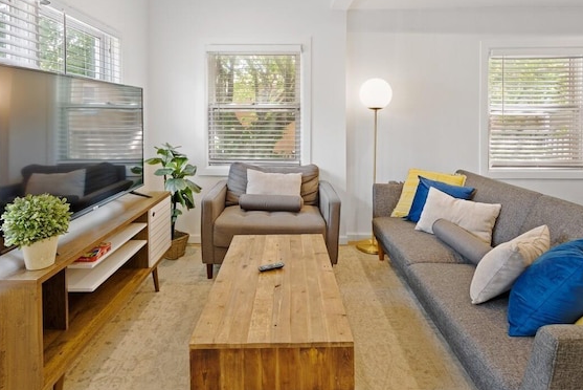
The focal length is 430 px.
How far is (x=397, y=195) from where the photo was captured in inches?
151

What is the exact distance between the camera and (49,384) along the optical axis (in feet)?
5.39

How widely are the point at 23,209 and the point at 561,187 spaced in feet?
16.0

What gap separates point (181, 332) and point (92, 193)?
0.95 m

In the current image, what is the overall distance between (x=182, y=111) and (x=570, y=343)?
3937mm

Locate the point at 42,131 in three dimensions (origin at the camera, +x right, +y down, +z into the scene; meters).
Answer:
(-1.15, -0.29, 2.01)

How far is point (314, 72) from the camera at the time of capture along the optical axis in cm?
434

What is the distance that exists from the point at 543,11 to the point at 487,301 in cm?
379

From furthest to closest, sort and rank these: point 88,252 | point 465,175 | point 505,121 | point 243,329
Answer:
point 505,121 > point 465,175 > point 88,252 > point 243,329

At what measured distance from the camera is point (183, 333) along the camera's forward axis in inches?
99.4

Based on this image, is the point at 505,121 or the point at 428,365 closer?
the point at 428,365

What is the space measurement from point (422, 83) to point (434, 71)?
0.17 m

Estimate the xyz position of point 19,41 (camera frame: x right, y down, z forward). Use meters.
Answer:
(-1.51, -0.85, 2.41)

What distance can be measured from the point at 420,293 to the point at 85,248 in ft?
5.60

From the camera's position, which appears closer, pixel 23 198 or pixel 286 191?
pixel 23 198

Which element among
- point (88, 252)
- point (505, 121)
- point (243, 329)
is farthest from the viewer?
point (505, 121)

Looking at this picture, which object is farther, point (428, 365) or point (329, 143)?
point (329, 143)

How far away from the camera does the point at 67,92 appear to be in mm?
2262

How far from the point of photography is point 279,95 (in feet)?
14.5

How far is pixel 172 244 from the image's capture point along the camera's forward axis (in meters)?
3.91

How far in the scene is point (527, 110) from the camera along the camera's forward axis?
4.52m

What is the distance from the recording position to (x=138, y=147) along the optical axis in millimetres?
3263

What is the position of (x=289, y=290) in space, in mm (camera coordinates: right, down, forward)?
(-10, 438, 1982)
